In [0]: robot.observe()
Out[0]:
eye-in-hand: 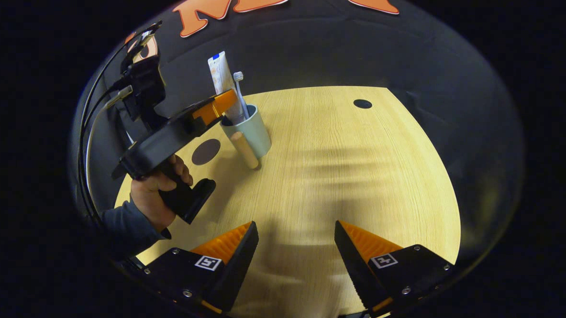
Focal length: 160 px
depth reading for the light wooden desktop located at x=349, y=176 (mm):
244
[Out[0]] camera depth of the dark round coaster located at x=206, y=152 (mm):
374
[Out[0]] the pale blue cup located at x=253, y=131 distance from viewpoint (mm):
266
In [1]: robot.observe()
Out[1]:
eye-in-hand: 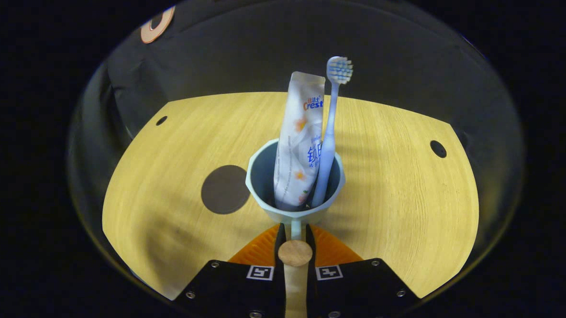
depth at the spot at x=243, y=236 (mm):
176
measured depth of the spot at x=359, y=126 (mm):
257
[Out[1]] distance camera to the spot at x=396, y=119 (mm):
257
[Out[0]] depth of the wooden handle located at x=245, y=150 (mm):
245
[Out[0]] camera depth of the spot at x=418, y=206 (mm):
171
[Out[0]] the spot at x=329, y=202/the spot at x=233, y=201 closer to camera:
spot at x=329, y=202
